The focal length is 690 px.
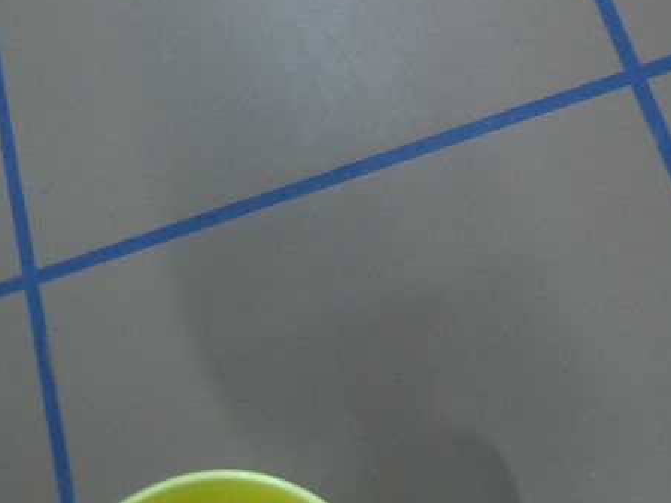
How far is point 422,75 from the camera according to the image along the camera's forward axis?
1.450 ft

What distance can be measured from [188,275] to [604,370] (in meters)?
0.255

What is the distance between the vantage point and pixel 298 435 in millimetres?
405

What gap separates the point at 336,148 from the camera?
17.32 inches

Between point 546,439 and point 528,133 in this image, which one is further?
point 528,133

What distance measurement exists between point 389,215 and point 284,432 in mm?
146

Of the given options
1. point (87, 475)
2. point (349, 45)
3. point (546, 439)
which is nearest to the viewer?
point (546, 439)

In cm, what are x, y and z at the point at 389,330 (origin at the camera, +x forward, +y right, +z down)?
(41.0, 3.2, 4.7)

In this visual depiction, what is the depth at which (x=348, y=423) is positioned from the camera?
15.83 inches

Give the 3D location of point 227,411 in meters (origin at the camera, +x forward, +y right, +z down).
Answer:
(0.414, -0.065, 0.097)

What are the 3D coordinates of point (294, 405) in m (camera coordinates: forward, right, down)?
(0.409, -0.024, 0.092)

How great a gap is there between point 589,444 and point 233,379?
0.685 ft

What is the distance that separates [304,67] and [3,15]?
23.0 cm

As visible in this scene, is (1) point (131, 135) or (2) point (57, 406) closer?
(2) point (57, 406)

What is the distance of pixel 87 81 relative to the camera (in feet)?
1.565

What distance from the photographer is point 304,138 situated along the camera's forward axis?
1.459 feet

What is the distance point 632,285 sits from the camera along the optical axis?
1.299 ft

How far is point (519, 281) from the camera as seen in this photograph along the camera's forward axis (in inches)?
15.97

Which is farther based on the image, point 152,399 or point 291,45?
point 291,45

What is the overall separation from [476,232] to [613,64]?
0.441 feet

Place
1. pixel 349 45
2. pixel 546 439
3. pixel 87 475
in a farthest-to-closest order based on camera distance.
pixel 349 45
pixel 87 475
pixel 546 439

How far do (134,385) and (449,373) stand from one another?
193 millimetres

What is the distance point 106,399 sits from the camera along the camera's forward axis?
42.6 cm
